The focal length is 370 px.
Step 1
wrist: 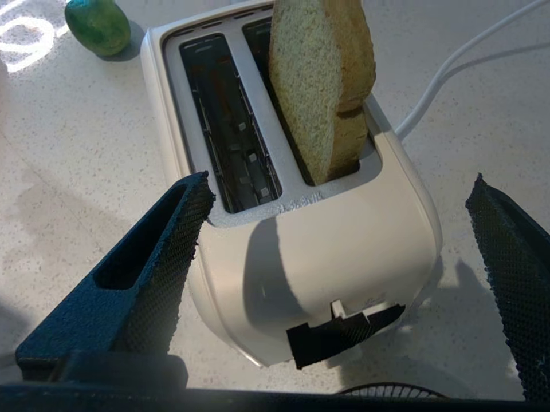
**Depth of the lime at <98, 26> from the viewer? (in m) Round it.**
0.43 m

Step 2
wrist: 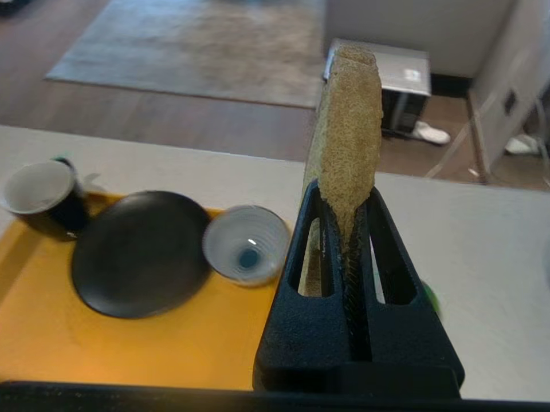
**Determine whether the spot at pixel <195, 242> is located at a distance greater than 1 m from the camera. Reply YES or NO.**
NO

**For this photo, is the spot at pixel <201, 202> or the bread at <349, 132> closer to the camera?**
The bread at <349, 132>

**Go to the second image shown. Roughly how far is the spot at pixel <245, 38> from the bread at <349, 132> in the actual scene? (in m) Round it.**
2.51 m

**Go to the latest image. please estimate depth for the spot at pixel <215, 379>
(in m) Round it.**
0.46 m

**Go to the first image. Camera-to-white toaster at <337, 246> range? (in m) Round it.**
0.16 m

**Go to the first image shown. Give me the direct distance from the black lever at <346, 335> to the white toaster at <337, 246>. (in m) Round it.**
0.04 m

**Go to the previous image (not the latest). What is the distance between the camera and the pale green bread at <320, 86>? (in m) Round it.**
0.16 m

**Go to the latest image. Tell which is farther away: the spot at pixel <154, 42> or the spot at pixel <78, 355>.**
The spot at pixel <154, 42>

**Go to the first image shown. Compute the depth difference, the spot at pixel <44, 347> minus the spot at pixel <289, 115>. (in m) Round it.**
-0.14 m

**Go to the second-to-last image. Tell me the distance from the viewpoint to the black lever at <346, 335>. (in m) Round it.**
0.16 m

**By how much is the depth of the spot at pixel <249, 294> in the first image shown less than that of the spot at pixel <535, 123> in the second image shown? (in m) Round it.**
1.56 m

